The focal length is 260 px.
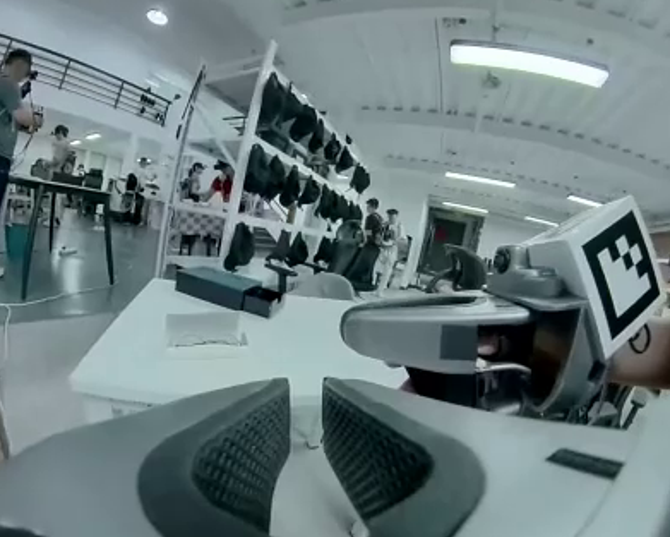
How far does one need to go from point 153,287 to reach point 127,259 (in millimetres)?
2372

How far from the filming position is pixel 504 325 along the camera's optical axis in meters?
0.129

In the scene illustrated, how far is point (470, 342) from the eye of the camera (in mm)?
133

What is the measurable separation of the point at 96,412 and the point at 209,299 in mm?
450

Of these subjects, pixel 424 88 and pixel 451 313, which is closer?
pixel 451 313

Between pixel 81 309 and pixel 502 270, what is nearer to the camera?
pixel 502 270

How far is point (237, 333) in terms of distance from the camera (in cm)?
57.8

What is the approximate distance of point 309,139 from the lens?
1.680 metres

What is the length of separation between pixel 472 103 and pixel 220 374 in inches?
139.51

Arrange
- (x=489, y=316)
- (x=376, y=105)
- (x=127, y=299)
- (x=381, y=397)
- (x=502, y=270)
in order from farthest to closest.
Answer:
(x=376, y=105), (x=127, y=299), (x=502, y=270), (x=489, y=316), (x=381, y=397)

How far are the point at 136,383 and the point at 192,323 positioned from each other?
0.190m

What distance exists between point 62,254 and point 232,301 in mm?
2629

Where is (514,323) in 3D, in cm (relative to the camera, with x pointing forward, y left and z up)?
(12.7, -9.7, -3.0)

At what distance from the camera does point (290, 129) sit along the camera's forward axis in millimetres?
1486

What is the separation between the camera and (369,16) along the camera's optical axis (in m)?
1.461

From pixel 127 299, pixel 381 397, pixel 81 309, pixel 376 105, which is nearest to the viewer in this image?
pixel 381 397

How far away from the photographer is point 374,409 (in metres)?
0.087

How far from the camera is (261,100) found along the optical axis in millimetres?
1144

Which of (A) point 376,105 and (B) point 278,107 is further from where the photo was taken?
(A) point 376,105

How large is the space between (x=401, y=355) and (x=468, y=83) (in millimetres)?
3190

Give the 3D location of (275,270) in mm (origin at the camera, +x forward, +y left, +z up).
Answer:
(1703, 401, -14)

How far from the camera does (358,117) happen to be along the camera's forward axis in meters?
3.401

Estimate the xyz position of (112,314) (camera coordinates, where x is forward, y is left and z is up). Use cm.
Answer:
(126.6, 137.3, -31.4)
